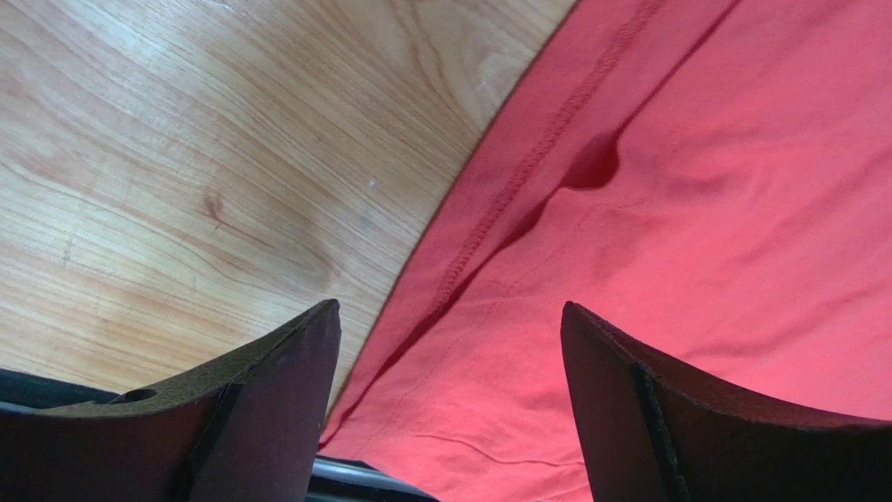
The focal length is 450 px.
Operator: Would the gripper have to move left or right to meet the red cloth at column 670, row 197?
Robot: right
Operator: What's the range from the camera to the red cloth?
Robot: 17.5 cm
